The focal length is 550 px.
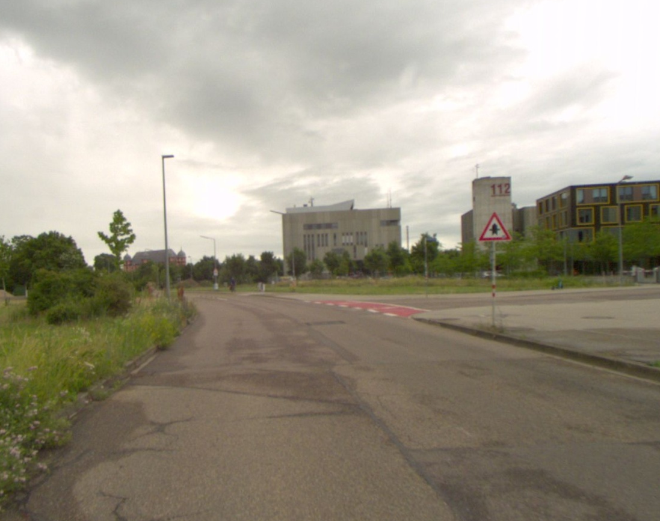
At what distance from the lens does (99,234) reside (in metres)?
27.5

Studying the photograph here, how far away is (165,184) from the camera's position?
27.4 metres

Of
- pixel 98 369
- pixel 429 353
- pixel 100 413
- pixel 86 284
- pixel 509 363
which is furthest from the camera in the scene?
pixel 86 284

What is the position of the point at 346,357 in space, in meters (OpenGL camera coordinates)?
(0.22, -2.17, -12.30)

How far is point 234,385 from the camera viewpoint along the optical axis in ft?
29.1

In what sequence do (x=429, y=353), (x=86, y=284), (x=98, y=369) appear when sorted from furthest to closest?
(x=86, y=284)
(x=429, y=353)
(x=98, y=369)

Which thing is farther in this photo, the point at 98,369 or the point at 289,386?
the point at 289,386

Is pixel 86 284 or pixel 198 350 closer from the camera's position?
pixel 198 350

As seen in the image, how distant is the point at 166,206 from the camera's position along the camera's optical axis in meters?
27.3

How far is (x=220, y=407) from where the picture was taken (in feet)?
23.3

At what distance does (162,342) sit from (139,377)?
3455 millimetres

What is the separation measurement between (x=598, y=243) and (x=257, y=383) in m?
78.2

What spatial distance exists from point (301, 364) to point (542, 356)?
4.59m

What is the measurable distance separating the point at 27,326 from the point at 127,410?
1405 cm

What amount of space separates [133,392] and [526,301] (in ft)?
92.9

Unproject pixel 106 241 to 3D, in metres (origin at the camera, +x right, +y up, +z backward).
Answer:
(-12.12, 1.04, -27.74)

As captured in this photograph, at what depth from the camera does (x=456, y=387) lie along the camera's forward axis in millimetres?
8789

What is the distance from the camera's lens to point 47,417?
535cm

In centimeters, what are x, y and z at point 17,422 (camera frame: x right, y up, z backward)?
(-308, -159, -485)

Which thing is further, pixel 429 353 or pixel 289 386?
pixel 429 353

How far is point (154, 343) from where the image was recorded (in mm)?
12713

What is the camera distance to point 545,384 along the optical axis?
9126mm

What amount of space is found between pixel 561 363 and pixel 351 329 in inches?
374
